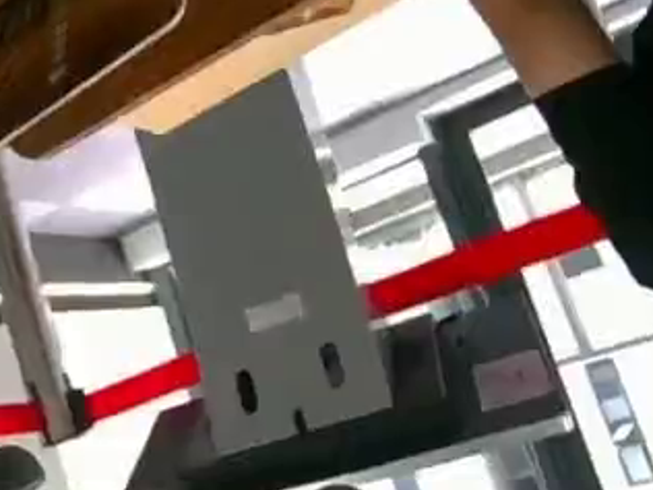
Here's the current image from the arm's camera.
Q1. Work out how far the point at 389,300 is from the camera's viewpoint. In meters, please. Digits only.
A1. 1.13

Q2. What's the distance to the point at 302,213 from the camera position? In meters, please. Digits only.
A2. 1.03

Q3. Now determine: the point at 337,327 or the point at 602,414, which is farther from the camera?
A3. point at 602,414

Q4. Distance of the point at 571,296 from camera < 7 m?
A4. Yep.

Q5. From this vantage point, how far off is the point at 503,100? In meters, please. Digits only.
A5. 3.56

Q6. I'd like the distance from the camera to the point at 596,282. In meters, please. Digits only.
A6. 3.64

